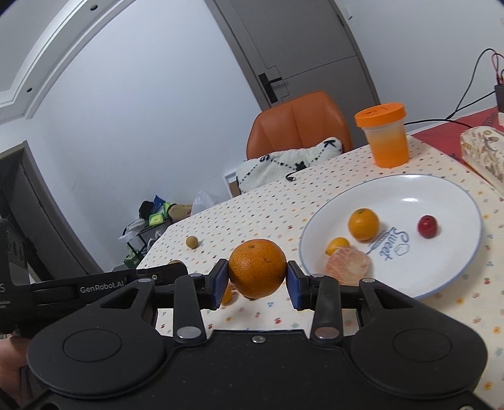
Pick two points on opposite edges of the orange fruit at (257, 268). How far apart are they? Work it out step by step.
True size ~ 3.4 cm
Edges: (257, 239), (257, 298)
Size in pixels = 298 - 239 = 59 px
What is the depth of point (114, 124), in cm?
171.9
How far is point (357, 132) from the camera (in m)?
1.653
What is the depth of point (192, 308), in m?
0.070
